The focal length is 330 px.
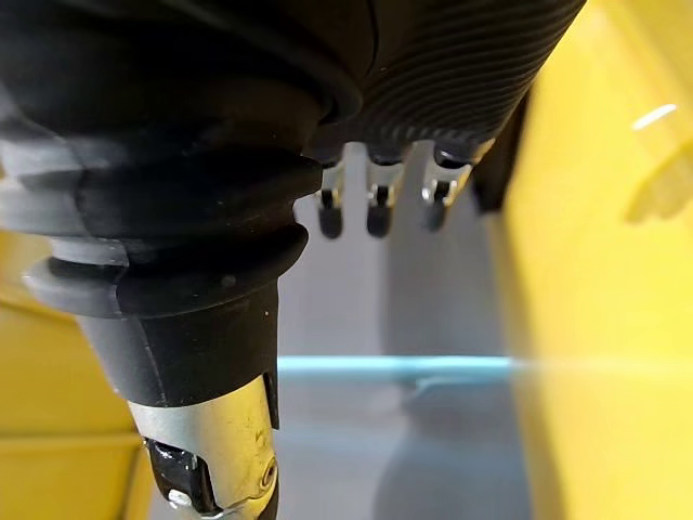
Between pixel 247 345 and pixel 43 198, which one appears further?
pixel 247 345

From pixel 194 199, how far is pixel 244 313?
0.086 feet

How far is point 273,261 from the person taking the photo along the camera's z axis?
0.062 m

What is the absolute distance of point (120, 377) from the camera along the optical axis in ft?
0.219

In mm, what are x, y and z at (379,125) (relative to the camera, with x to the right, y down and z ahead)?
(11, -40, 88)

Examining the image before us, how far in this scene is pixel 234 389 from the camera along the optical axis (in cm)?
7.4

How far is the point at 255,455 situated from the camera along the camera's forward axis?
8.5 centimetres

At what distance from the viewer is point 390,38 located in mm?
60

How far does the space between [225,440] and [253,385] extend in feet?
0.051

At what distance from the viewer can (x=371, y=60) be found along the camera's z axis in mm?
61

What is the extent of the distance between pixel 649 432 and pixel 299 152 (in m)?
0.260

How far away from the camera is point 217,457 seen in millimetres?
80

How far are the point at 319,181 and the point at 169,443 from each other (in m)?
0.069

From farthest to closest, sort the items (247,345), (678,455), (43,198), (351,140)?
(678,455)
(351,140)
(247,345)
(43,198)

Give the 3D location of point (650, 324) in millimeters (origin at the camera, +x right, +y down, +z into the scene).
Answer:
(198, 33, 205)

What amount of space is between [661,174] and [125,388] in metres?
0.309

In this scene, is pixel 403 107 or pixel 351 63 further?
pixel 403 107

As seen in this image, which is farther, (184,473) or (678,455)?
(678,455)

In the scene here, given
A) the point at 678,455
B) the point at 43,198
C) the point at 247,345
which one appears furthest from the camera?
the point at 678,455

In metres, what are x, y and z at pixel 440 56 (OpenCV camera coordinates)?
(0.021, -0.044, 0.067)

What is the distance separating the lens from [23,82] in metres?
0.039

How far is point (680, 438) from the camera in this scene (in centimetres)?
17.0

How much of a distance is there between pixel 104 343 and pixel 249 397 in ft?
0.105
